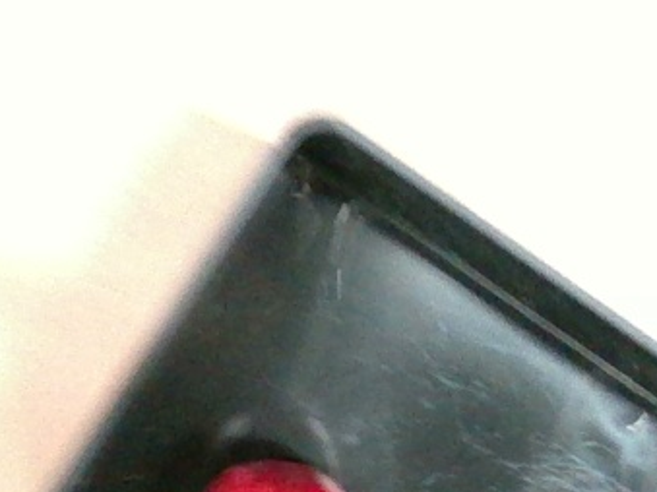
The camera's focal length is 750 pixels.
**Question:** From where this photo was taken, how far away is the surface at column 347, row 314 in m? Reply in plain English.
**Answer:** Looks like 0.334 meters.

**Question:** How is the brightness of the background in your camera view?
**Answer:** Very bright and overexposed.

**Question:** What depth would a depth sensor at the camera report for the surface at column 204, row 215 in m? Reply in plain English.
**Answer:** The surface at column 204, row 215 sits about 0.326 meters away.

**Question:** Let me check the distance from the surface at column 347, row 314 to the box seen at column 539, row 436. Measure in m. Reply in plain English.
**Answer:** 0.107 meters or so.

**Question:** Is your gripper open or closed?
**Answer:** Can't tell; no gripper is visible.

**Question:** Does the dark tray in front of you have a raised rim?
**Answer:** Yes, it does.

